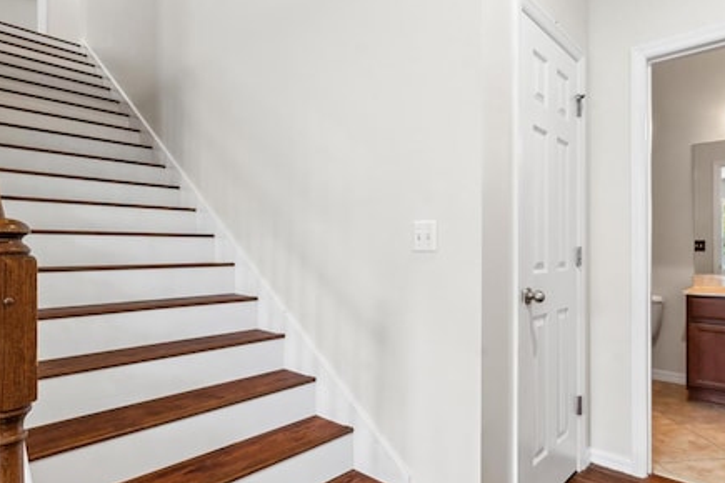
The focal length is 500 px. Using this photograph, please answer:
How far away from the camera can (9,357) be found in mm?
935

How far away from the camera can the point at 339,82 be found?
2183 millimetres

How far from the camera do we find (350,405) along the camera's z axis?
6.91ft

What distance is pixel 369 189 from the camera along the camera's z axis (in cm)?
204

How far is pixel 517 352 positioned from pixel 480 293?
1.17 feet

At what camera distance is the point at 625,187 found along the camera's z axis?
2308 mm

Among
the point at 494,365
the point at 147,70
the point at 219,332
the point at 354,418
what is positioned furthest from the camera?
the point at 147,70

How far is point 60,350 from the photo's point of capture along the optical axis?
205cm

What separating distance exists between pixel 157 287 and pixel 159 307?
0.96 feet

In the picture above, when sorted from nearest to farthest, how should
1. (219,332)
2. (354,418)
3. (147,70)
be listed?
(354,418)
(219,332)
(147,70)

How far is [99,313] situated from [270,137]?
1107 millimetres

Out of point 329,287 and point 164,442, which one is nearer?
point 164,442

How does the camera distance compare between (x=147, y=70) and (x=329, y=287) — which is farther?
(x=147, y=70)

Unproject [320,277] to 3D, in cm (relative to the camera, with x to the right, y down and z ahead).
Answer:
(-18, 16, 229)

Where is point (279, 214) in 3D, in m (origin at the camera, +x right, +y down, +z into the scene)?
(-0.40, -0.14, 2.54)

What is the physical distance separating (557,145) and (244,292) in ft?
5.81

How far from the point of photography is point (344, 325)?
2163 millimetres

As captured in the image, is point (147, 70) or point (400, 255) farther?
point (147, 70)

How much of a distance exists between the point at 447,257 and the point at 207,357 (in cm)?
111

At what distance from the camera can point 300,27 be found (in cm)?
239

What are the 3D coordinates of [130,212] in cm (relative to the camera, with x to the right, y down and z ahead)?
(-126, -16, 294)

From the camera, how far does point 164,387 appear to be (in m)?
2.05

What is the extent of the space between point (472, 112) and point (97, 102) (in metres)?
3.56
